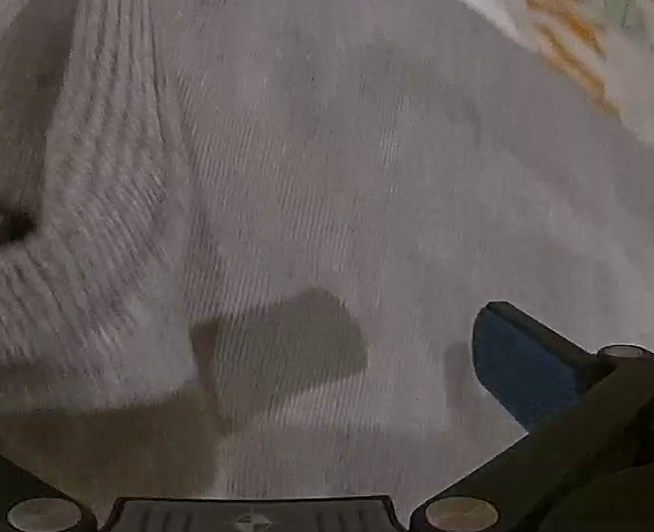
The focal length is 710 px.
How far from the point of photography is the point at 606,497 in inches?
2.70

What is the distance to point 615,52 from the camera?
0.582 meters

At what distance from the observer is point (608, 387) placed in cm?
9.0

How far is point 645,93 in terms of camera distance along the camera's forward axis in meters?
0.604
